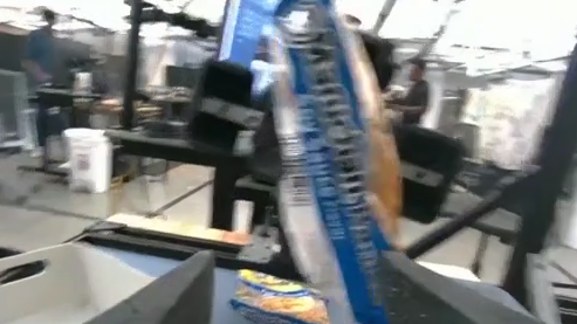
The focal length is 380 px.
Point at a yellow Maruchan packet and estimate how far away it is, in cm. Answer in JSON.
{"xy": [276, 303], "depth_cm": 47.3}
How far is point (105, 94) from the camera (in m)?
4.162
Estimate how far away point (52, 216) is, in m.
3.059
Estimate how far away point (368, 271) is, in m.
0.145
